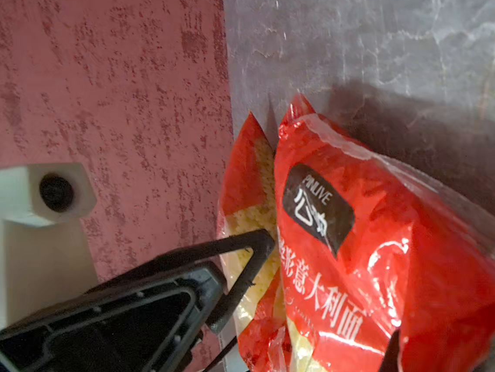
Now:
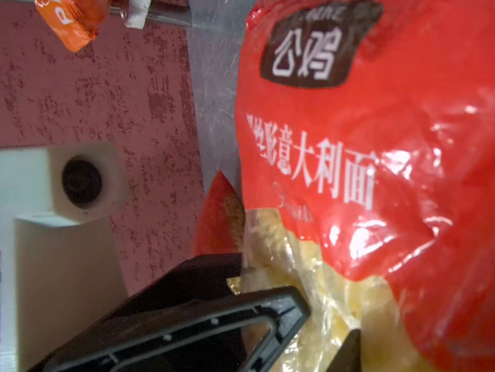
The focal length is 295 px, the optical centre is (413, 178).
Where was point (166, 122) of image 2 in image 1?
[198, 63]
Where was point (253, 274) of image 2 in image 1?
moved
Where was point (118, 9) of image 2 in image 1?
out of view
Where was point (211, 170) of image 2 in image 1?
[241, 114]
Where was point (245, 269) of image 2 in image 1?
moved
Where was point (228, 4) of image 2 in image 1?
out of view
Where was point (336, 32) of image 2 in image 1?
moved
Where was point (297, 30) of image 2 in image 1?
moved
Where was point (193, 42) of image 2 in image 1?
out of view
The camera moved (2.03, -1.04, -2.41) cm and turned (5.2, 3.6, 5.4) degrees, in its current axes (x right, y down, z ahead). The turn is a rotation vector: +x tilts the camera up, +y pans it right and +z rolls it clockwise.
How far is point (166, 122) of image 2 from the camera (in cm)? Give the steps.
Match in image 1: (198, 63)
Lens distortion: small, but non-square pixels can throw off triangulation
Estimated depth ≈ 47.5 cm
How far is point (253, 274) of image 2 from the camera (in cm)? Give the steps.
Match in image 1: it moved, so can't triangulate
Estimated depth ≈ 13.4 cm
